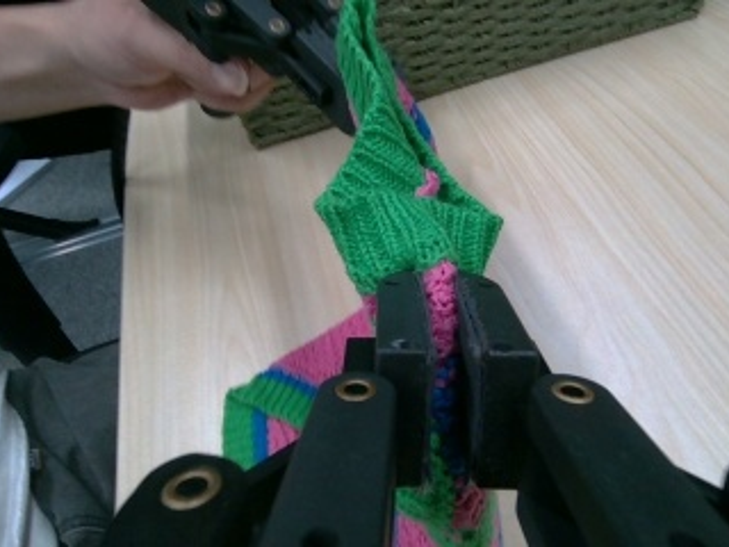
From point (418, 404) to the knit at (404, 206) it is 7.1 centimeters.
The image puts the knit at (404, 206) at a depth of 13.5 centimeters.
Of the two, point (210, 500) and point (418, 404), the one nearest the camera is point (210, 500).
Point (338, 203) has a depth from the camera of 13.9 centimeters.
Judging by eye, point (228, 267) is 32.4 centimeters from the camera.
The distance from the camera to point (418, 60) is 36.3 centimeters.
